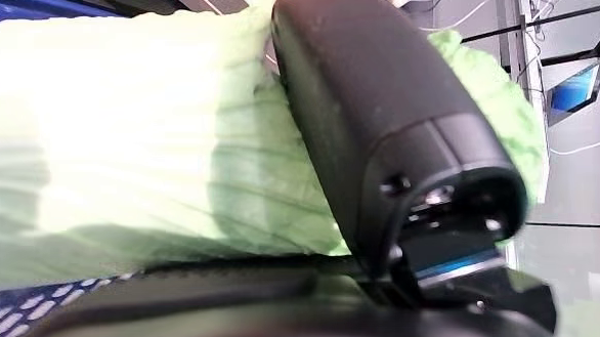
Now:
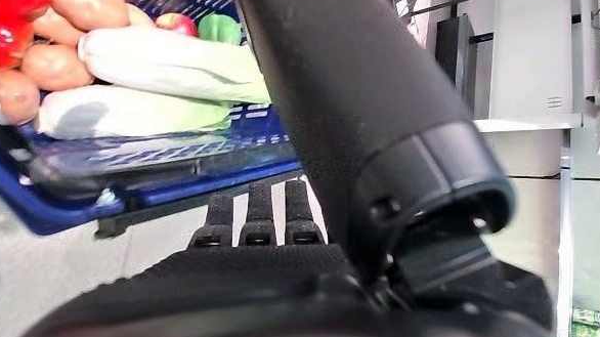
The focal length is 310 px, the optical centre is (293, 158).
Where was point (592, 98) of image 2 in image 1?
hidden
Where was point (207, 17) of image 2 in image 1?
hidden
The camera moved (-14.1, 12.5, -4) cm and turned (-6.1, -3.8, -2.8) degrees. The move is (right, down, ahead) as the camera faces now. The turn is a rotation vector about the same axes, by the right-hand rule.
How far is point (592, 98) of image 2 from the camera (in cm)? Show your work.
In image 1: hidden, so can't triangulate
Depth by eye ≈ 99.3 cm
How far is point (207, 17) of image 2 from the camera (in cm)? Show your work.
In image 1: hidden, so can't triangulate
Depth by eye ≈ 49.4 cm
